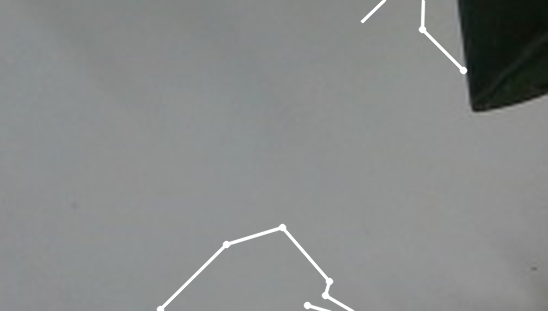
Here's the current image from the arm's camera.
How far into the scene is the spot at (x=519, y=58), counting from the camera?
Around 7.3 centimetres.

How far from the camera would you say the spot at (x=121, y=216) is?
Around 27.1 centimetres.

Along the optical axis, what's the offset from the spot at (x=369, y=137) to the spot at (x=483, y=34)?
Around -15.9 centimetres.

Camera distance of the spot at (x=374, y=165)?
Around 24.8 centimetres.

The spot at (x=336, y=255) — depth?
Around 28.1 centimetres.

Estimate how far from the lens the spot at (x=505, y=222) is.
Around 26.6 centimetres.

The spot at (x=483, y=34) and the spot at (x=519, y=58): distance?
Around 0.9 centimetres.

